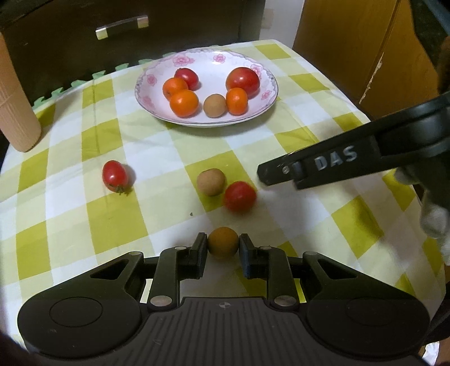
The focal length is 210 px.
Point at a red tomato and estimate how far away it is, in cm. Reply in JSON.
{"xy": [239, 197], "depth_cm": 17.8}
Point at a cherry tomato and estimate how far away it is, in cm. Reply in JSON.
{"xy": [114, 174], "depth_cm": 17.8}
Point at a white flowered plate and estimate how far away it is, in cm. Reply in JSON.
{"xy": [213, 65], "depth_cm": 29.1}
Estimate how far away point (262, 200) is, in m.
0.203
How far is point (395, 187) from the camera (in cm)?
22.3
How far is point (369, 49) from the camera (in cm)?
46.7
